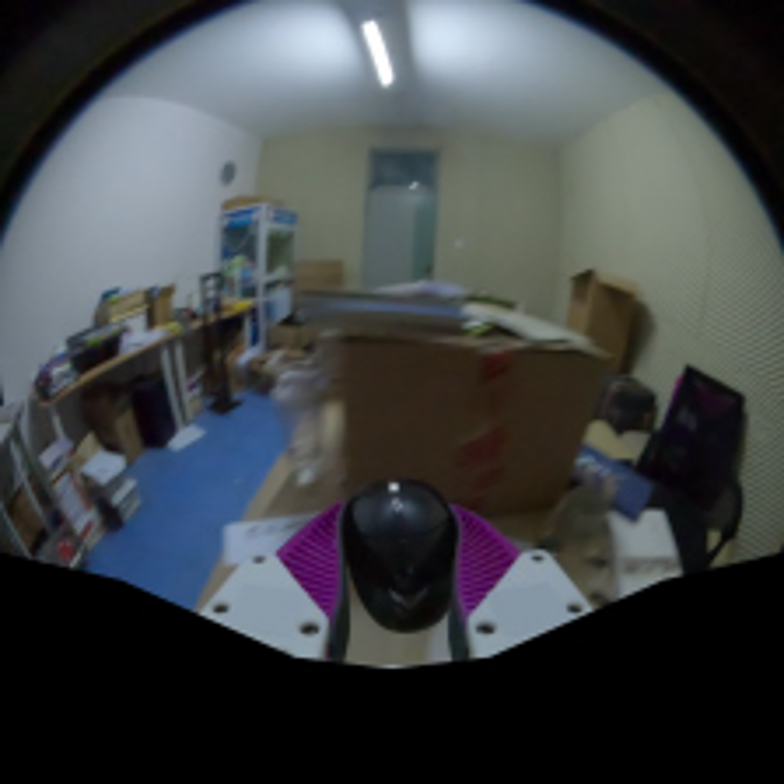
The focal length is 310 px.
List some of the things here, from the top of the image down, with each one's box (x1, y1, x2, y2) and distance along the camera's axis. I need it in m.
1. large cardboard box: [294, 259, 343, 294]; 3.075 m
2. large cardboard box: [567, 270, 637, 371]; 1.626 m
3. large cardboard box: [147, 287, 175, 329]; 1.780 m
4. large cardboard box: [266, 322, 318, 350]; 3.037 m
5. large cardboard box: [340, 336, 606, 514]; 0.422 m
6. clear plastic bottle: [273, 368, 326, 486]; 0.500 m
7. white paper sheet: [168, 424, 206, 452]; 1.955 m
8. clear plastic bottle: [539, 472, 616, 606]; 0.433 m
9. white paper sheet: [224, 511, 318, 567]; 0.416 m

